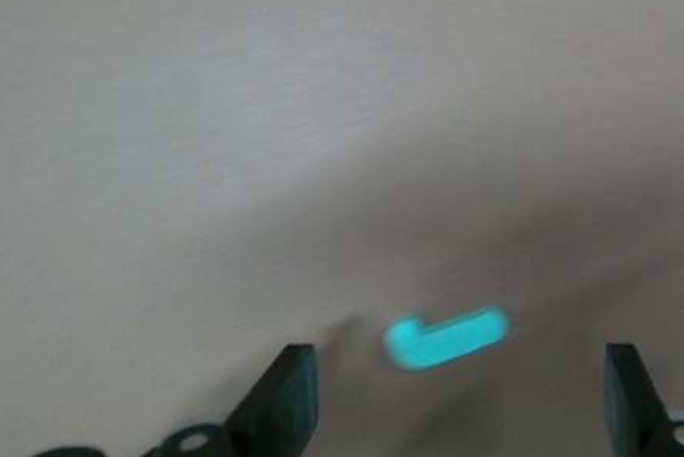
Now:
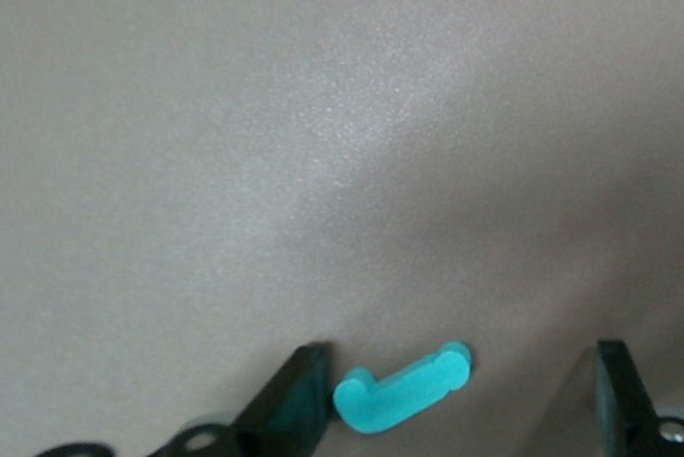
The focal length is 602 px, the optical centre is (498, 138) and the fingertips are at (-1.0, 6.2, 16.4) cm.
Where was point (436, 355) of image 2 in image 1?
[478, 314]
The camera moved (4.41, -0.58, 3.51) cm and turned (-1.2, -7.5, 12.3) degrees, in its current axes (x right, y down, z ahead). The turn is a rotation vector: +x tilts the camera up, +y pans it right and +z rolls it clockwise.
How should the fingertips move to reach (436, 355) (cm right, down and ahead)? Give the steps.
In image 1: (478, 314)
Lens distortion: small
Without the rotation = (478, 314) rotated by (1.2, 7.5, -12.3) degrees = (593, 294)
Shift in x = 593 − 436 = 157 px
Pixels from centre = 593 − 498 = 95 px
Depth = (focal length × move right − pixels from centre × move ahead) ÷ shift = (602 × 4.41 − 95 × 3.51) ÷ 157 = (2654.82 − 333.45) ÷ 157 = 2321.37 ÷ 157 = 14.8 cm
Right of the camera = (x − centre x) × depth ÷ focal length = (436 − 498) × 14.8 ÷ 602 = -1.5 cm
Down from the camera = (y − centre y) × depth ÷ focal length = (355 − 138) × 14.8 ÷ 602 = 5.3 cm
From the fingertips = (right, down, depth) − fingertips = (-1.5, 5.3, 14.8) − (-1.0, 6.2, 16.4) = (-0.5, -0.9, -1.6) cm
Is that point where the fingertips would close? maybe
